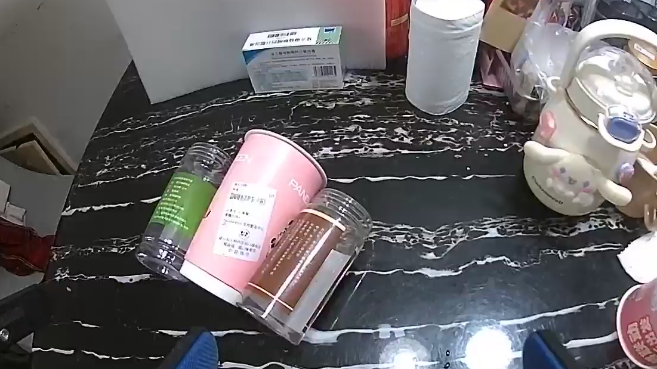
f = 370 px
> Tell me the distance from the camera to the pink cup located at column 274, row 178.
29.1 cm
> Give me the longest visible dimension of the brown label located at column 313, row 234.
7.7 cm
